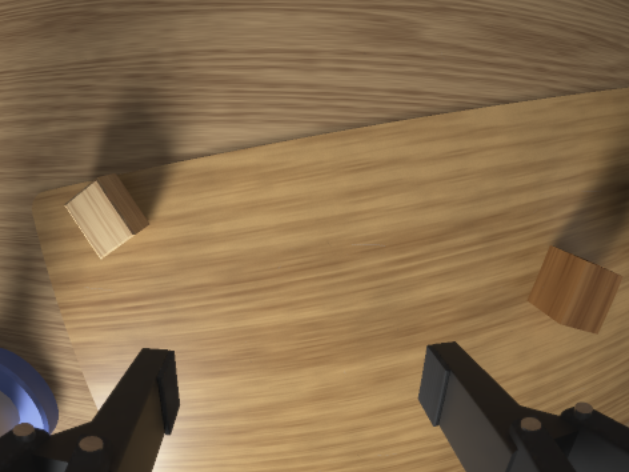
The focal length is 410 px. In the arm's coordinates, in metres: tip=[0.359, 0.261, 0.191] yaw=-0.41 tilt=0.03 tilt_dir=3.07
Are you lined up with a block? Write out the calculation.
Block: at (105, 214)
Spot straight below the gripper: (290, 252)
Offset right in the picture ≈ -0.099 m
Offset up in the picture ≈ 0.027 m
Picture right, in the arm's axes = (cos(yaw), sin(yaw)) = (cos(-0.41), sin(-0.41)) = (0.917, -0.399)
Picture up, in the arm's axes = (-sin(yaw), cos(yaw)) = (0.399, 0.917)
Move = offset right · picture right + offset up · picture up = -0.099 · (0.917, -0.399) + 0.027 · (0.399, 0.917) = (-0.080, 0.064) m
Goal = tip + move = (0.359, 0.261) + (-0.080, 0.064) = (0.279, 0.325) m
Length of the move = √((-0.080)² + 0.064²) = 0.102 m
Lined up (within 0.02 m)? 0.102 ≥ 0.02, so no
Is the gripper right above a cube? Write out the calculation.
Cube: at (575, 291)
Spot straight below the gripper: (290, 252)
Offset right in the picture ≈ 0.174 m
Offset up in the picture ≈ -0.019 m
Picture right, in the arm's axes = (cos(yaw), sin(yaw)) = (cos(-0.41), sin(-0.41)) = (0.917, -0.399)
Picture up, in the arm's axes = (-sin(yaw), cos(yaw)) = (0.399, 0.917)
Move = offset right · picture right + offset up · picture up = 0.174 · (0.917, -0.399) + (-0.019) · (0.399, 0.917) = (0.152, -0.087) m
Goal = tip + move = (0.359, 0.261) + (0.152, -0.087) = (0.511, 0.174) m
Length of the move = √(0.152² + (-0.087)²) = 0.175 m
Lined up (within 0.02 m)? 0.175 ≥ 0.02, so no
